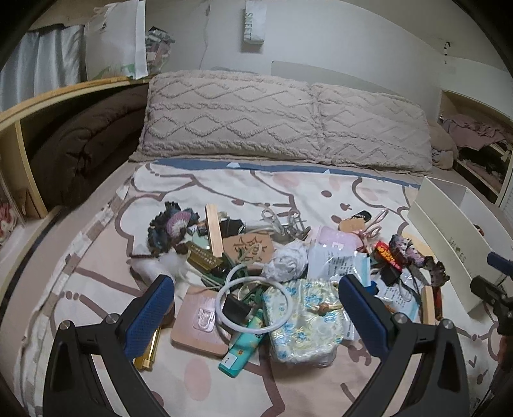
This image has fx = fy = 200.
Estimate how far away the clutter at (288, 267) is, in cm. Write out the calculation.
True size ≈ 4.2 cm
Endpoints: (277, 249), (295, 278)
Apparent size = sqrt((295 - 277)^2 + (278 - 249)^2) = 34 px
Distance from the camera = focal length * true size / apparent size = 200 * 4.2 / 34 = 24.7 cm
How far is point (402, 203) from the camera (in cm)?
42.7
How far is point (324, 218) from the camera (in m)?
0.367
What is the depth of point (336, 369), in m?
0.155
